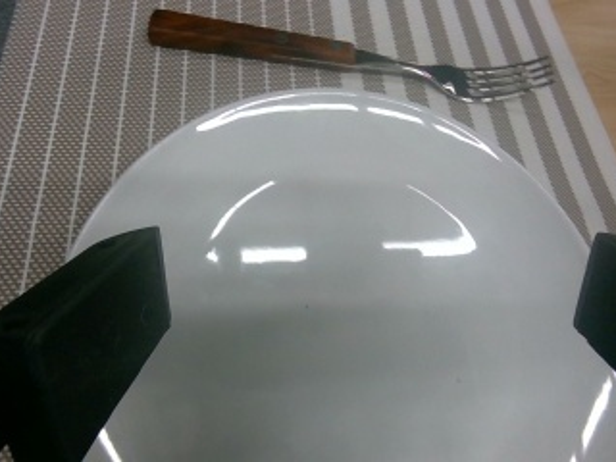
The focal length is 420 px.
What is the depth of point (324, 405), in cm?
14.3
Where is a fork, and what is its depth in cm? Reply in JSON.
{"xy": [181, 31], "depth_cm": 19.4}
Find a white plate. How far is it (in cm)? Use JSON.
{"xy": [376, 255], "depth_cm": 16.9}
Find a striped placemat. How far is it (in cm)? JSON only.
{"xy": [97, 91], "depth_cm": 18.2}
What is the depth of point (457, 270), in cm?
17.3
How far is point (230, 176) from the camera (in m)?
0.17
